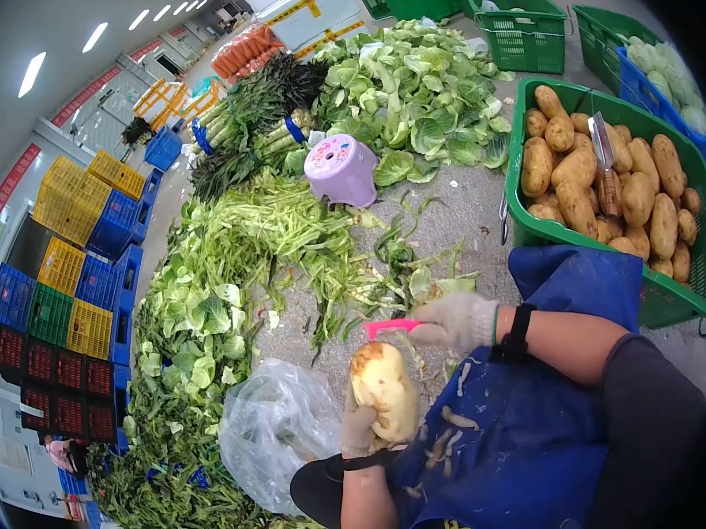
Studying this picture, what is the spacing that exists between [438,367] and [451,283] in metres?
0.248

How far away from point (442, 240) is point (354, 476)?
0.713 meters

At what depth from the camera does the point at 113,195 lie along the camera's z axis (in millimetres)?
1948

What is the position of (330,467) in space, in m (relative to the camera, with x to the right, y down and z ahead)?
(-0.029, 0.363, 0.384)

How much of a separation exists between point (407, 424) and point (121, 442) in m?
2.032

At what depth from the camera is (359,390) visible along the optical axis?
1.030 ft

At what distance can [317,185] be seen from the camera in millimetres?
975

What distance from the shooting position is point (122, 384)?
1285 mm

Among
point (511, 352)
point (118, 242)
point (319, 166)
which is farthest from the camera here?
point (118, 242)

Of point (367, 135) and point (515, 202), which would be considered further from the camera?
point (367, 135)

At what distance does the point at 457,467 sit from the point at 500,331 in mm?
224

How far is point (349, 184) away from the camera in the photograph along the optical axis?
939 millimetres

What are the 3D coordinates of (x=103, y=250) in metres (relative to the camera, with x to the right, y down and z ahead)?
(-2.754, -0.145, 2.064)

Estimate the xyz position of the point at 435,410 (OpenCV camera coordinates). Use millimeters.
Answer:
(159, 268, 432)

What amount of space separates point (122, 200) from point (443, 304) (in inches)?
127.53

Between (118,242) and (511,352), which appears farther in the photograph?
(118,242)

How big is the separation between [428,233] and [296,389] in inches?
26.10

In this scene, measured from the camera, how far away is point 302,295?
99.9 cm

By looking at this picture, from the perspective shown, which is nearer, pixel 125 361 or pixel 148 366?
pixel 148 366

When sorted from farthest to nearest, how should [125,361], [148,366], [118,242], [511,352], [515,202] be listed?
[118,242] > [125,361] > [148,366] > [515,202] > [511,352]

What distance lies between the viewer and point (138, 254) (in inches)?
76.06

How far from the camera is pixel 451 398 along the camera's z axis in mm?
446

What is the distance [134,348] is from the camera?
4.258 feet
